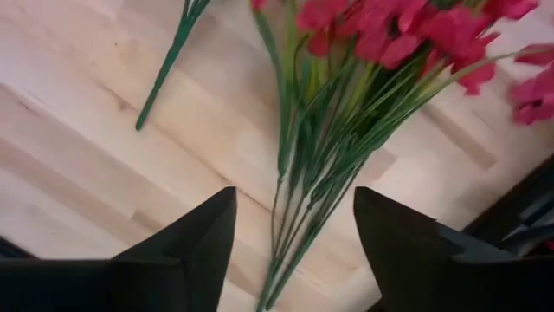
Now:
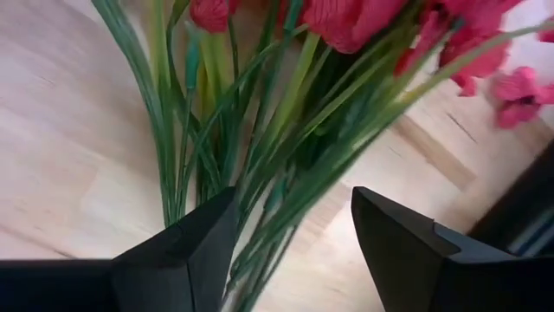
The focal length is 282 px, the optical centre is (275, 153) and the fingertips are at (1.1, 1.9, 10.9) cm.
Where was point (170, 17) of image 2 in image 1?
[297, 46]
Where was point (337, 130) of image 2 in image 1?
[384, 113]
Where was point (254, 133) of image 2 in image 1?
[334, 112]
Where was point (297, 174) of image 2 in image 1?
[357, 139]
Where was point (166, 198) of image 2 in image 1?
[281, 146]
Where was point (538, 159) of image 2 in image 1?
out of view
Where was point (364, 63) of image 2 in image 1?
[401, 75]
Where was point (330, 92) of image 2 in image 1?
[380, 90]
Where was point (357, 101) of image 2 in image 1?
[399, 96]
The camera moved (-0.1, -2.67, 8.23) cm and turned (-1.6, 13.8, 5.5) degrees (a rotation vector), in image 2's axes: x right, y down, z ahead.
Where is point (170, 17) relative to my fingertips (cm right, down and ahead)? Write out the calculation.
Match in image 1: (297, 46)
Lens distortion: small
With the camera's turn undone = (297, 46) rotated by (1.6, -13.8, -5.5) degrees = (217, 37)
Shift in x = 217 - 170 = 47 px
Pixels from centre = 217 - 275 = -58 px
Depth = (focal length * move right - pixels from centre * move ahead) / shift = (282 * (-0.1) - (-58) * 8.23) / 47 = (-28.2 - (-477.34)) / 47 = 449.14 / 47 = 9.6 cm
Right of the camera = (x - centre x) * depth / focal length = (170 - 275) * 9.6 / 282 = -3.6 cm
Down from the camera = (y - centre y) * depth / focal length = (17 - 153) * 9.6 / 282 = -4.6 cm
Offset = (right, down, depth) - fingertips = (-3.6, -4.6, 9.6) - (1.1, 1.9, 10.9) = (-4.7, -6.5, -1.3) cm
Between the fingers? no
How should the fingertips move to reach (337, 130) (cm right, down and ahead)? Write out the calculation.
Match in image 1: (384, 113)
Lens distortion: small, but the parallax is too slight for a reliable depth
Depth ~ 11.3 cm
Right of the camera = (x - centre x) * depth / focal length = (337 - 275) * 11.3 / 282 = 2.5 cm
Down from the camera = (y - centre y) * depth / focal length = (130 - 153) * 11.3 / 282 = -0.9 cm
Offset = (right, down, depth) - fingertips = (2.5, -0.9, 11.3) - (1.1, 1.9, 10.9) = (1.4, -2.8, 0.4) cm
Between the fingers? no
